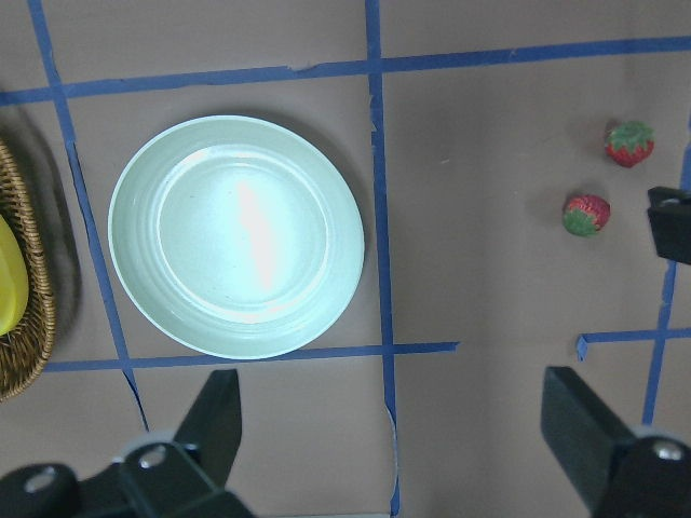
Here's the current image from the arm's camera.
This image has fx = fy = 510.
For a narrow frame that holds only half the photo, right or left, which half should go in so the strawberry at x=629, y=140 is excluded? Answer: left
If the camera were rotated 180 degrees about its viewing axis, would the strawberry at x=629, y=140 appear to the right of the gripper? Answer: no
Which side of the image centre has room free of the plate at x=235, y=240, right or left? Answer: right
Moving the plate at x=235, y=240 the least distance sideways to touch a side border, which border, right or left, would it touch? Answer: left
